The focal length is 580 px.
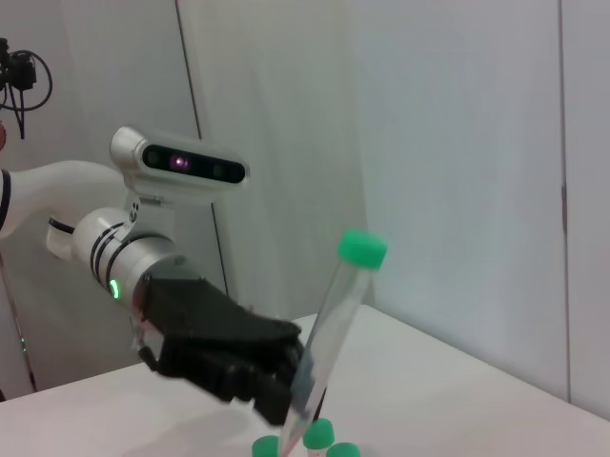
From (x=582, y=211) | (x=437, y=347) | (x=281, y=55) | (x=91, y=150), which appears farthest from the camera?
(x=91, y=150)

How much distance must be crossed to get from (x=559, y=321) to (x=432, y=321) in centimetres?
22.1

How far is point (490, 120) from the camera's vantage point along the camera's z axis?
646mm

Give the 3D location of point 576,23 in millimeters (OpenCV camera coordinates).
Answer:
(241, -190, 532)

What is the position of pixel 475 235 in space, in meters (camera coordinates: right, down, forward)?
(0.199, 0.006, 0.703)

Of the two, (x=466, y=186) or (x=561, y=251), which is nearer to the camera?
(x=561, y=251)

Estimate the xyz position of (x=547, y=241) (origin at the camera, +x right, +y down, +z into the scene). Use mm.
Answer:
(247, 11, 610)

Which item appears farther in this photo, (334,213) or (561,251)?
(334,213)

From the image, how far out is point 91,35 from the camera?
1.932 m

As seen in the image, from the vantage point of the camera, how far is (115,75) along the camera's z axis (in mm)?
1983

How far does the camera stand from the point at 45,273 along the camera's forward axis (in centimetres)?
197.1

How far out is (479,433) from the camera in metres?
0.571

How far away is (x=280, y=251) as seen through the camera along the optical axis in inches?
68.60

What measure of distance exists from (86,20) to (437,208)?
1.616 metres

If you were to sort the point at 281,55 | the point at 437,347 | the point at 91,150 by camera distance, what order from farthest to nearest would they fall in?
1. the point at 91,150
2. the point at 281,55
3. the point at 437,347

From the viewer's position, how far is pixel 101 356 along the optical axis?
2099 mm

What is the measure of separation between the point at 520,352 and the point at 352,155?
71.3 cm

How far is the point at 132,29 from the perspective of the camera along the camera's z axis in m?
1.986

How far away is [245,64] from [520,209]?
1233 mm

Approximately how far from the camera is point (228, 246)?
2137 mm

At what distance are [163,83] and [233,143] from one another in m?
0.403

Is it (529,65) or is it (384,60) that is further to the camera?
(384,60)

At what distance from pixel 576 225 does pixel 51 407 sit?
2.116 feet
